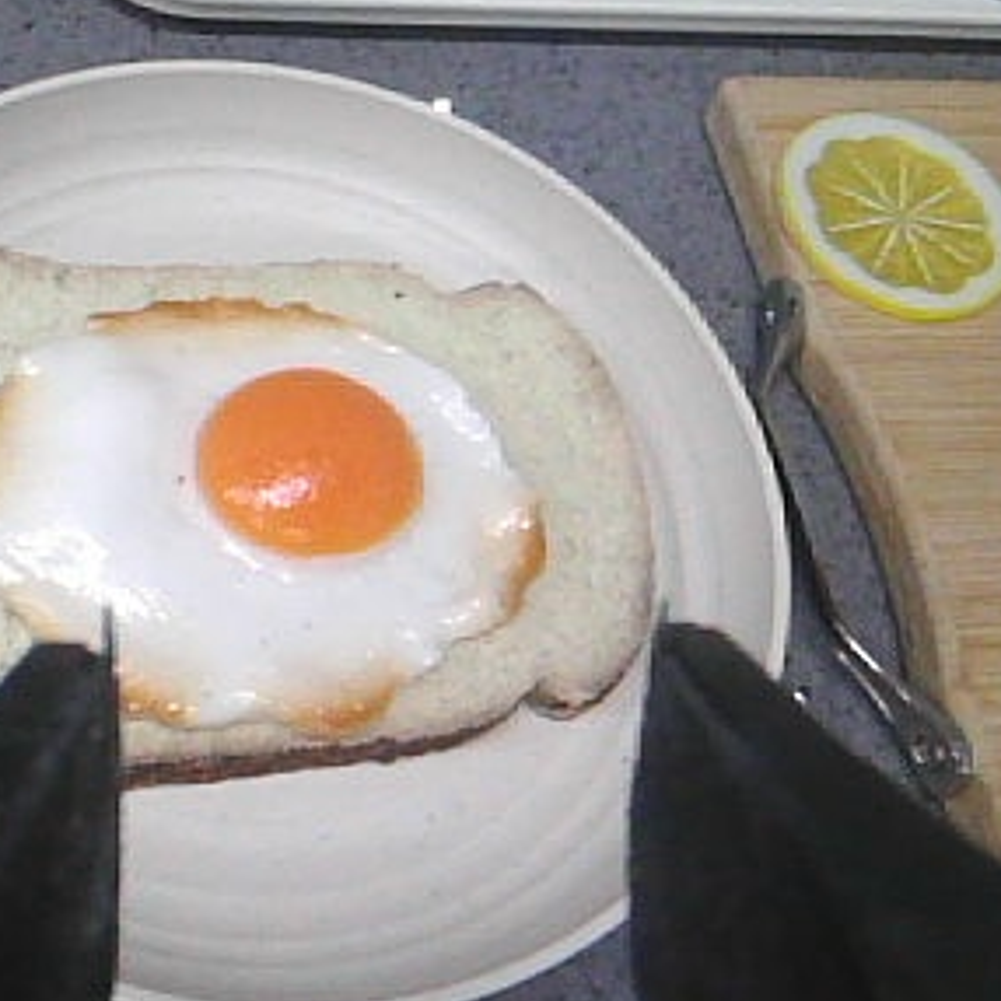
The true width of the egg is 88 millimetres.
